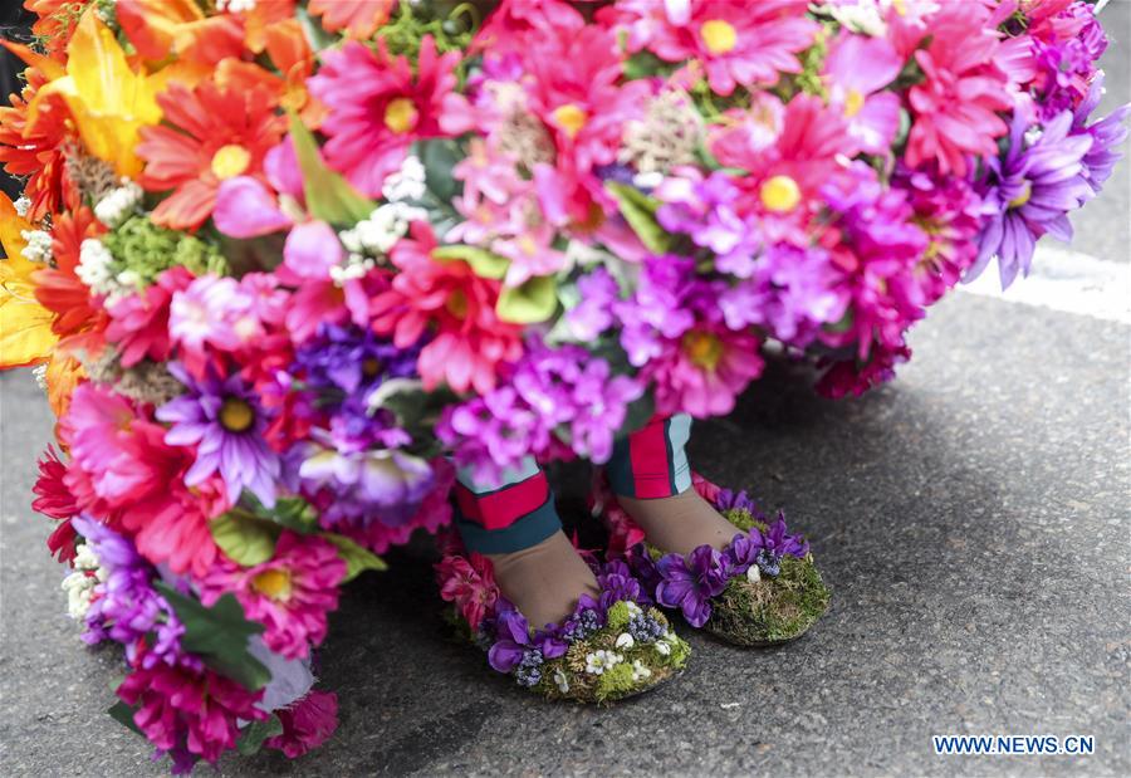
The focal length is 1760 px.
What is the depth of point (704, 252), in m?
1.247
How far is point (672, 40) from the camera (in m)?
1.267
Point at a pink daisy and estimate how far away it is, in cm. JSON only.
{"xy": [380, 107], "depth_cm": 127.7}
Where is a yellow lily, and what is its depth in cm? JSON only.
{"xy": [104, 96], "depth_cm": 132.4}
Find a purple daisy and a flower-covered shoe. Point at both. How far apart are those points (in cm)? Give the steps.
Purple daisy: at (1032, 195), depth ≈ 136.6 cm
Flower-covered shoe: at (574, 644), depth ≈ 148.0 cm
Offset in the image plane ≈ 50.9 cm
Depth offset = 148.0 − 136.6 = 11.4 cm
Distance = √(offset in the image plane² + depth offset²) = √(50.9² + 11.4²) = 52.2 cm
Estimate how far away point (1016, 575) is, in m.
1.560
